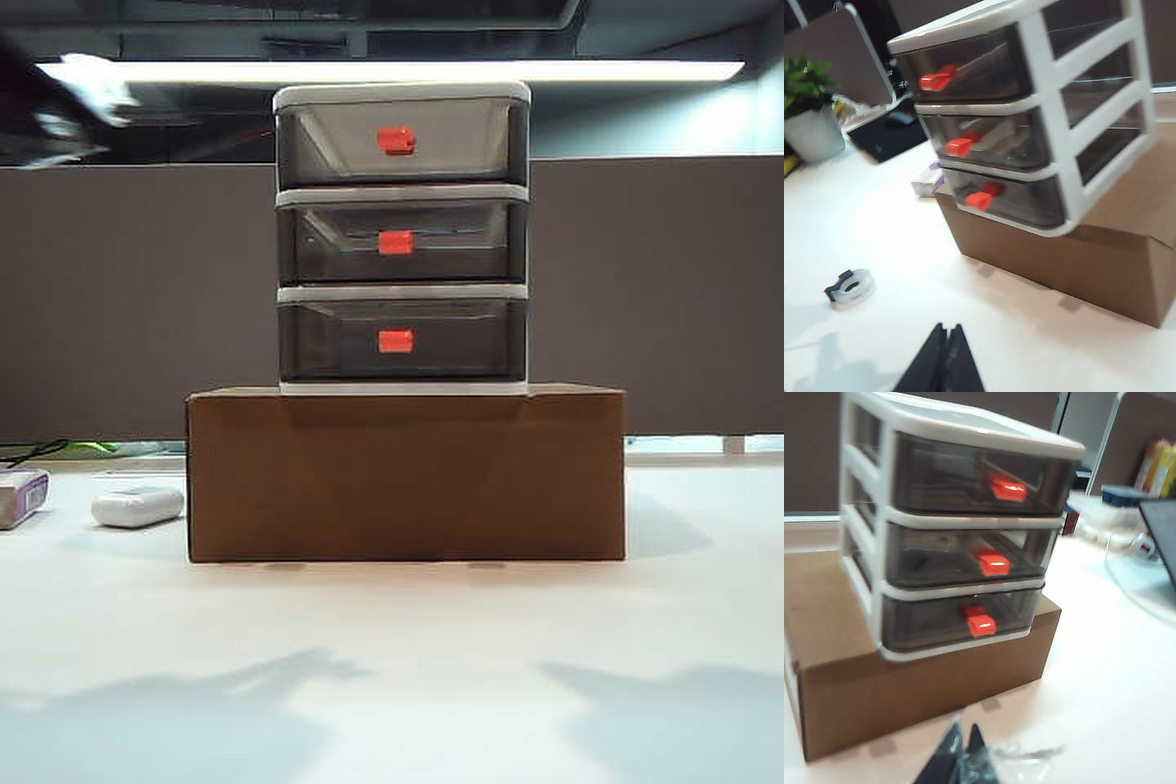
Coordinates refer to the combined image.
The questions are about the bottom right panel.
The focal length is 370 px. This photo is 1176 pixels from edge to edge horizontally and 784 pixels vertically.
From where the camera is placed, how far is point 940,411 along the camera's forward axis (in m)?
0.253

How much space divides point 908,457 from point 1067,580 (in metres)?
0.502

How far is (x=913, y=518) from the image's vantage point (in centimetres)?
22.0

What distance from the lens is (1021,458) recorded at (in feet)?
0.760

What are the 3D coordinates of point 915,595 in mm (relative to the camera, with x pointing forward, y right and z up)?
(244, -42, -5)

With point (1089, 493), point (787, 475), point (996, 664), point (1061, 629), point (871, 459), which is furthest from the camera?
point (1089, 493)

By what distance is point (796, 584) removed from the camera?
1.098ft

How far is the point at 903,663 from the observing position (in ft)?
0.947

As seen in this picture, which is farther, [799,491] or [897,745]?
[799,491]

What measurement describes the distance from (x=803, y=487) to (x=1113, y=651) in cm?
54.4

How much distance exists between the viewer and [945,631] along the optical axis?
0.272 m

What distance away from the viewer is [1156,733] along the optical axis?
0.364m

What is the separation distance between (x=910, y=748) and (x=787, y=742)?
0.095 m

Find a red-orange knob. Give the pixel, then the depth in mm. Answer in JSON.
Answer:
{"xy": [994, 563], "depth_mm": 245}

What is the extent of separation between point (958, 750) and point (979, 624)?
0.581ft

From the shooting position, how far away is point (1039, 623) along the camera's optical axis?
364mm

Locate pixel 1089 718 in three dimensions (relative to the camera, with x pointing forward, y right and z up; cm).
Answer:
(37.0, 11.0, -13.2)

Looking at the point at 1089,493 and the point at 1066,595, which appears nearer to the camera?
the point at 1066,595
